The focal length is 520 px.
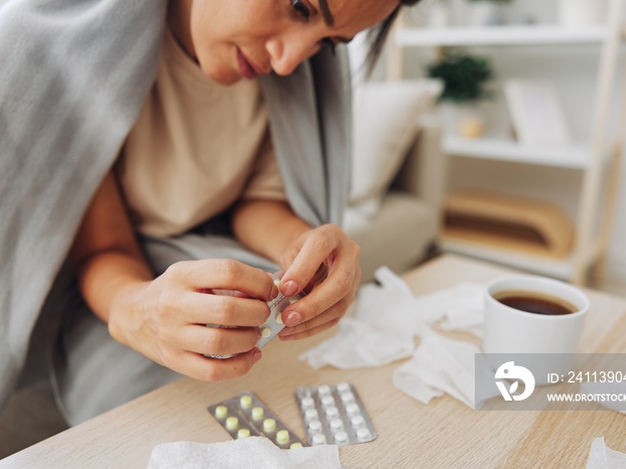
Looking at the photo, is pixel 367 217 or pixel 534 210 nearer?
pixel 367 217

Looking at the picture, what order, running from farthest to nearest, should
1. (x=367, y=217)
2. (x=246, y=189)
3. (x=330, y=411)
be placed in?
1. (x=367, y=217)
2. (x=246, y=189)
3. (x=330, y=411)

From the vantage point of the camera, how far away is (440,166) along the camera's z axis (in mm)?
1613

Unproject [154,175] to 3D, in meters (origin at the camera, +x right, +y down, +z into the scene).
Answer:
(-0.21, -0.08, 0.69)

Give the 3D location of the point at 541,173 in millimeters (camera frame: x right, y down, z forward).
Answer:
(906, -242, 2037)

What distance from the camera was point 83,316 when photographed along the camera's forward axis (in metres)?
0.67

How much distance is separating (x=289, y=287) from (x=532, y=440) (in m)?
0.24

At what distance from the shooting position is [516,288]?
54 centimetres

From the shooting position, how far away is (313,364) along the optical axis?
1.74 ft

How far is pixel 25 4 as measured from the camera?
21.6 inches

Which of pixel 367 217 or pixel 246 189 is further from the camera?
pixel 367 217

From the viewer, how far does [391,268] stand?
4.82 feet

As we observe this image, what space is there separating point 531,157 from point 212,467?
5.40ft

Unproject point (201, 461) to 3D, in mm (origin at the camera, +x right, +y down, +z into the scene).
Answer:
(-83, 168, 382)

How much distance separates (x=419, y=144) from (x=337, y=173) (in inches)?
33.9

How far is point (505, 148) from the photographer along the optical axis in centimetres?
180

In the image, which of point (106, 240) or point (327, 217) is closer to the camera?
point (106, 240)

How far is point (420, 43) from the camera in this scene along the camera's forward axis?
1970 millimetres

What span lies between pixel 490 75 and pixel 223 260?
1881 mm

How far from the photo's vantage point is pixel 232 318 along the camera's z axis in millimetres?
374

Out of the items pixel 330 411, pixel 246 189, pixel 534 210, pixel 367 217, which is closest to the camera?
pixel 330 411

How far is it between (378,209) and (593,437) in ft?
3.53

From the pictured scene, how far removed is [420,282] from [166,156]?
0.40m
